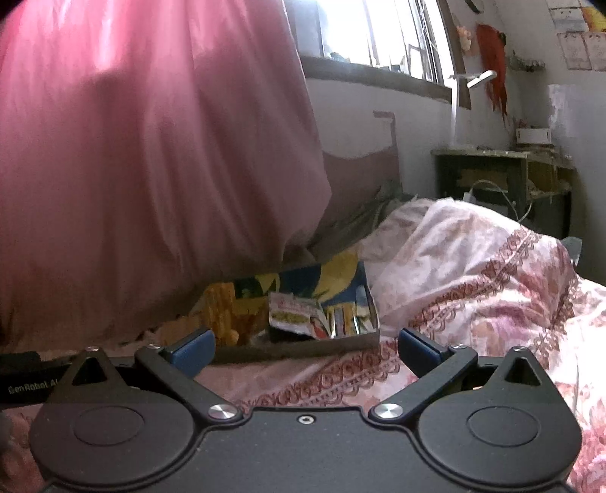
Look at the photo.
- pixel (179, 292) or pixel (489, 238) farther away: pixel (179, 292)
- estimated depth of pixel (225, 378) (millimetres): 358
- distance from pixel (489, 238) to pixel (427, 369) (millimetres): 509
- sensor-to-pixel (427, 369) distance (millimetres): 98
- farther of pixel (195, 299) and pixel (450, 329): pixel (195, 299)
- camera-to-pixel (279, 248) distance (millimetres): 623
